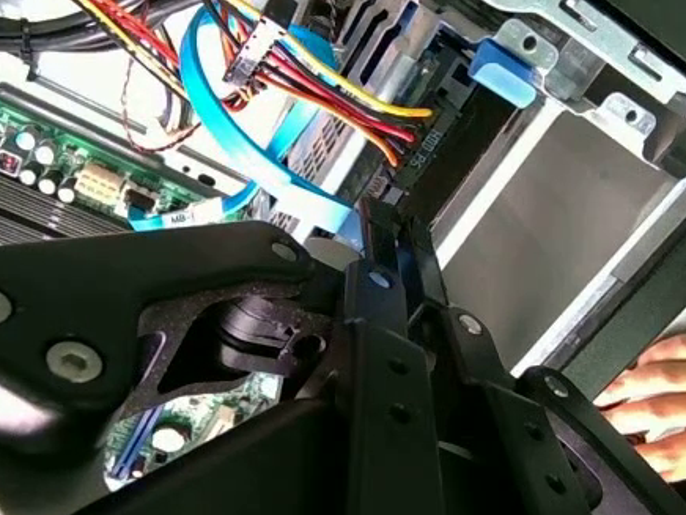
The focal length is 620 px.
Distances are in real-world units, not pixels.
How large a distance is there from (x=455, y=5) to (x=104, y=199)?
0.201 metres

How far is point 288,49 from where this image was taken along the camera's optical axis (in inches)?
5.70

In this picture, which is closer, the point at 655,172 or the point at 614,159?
the point at 655,172

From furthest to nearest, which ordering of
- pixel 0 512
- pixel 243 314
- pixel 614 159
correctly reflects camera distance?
pixel 614 159, pixel 243 314, pixel 0 512

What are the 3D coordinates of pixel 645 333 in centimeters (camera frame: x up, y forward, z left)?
(-2.3, 18.4, -9.0)

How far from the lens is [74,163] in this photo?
0.302 m

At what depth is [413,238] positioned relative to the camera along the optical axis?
15.1 centimetres

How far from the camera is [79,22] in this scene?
24.2cm

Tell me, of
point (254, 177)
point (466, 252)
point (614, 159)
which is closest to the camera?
point (254, 177)

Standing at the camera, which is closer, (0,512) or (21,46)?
(0,512)

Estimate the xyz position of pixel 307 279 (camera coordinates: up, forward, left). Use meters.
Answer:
(-0.004, 0.113, 0.006)

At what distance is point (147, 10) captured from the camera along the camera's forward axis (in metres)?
0.225

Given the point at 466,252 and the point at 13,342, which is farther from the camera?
the point at 466,252

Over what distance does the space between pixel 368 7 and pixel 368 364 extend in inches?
7.28

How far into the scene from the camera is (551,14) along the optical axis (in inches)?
5.53

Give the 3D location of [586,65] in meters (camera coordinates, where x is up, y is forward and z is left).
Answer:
(0.050, 0.164, -0.064)

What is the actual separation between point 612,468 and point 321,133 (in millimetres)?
149

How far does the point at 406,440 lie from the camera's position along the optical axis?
78mm

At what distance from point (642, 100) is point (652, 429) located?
0.325 meters

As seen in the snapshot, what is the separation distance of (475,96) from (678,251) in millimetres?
71

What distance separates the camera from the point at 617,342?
0.184m

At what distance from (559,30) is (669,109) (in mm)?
36

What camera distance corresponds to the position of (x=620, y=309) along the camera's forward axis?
0.586 ft
